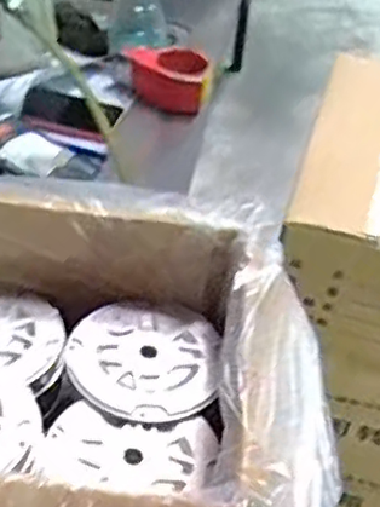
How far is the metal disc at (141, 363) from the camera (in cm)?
65.2
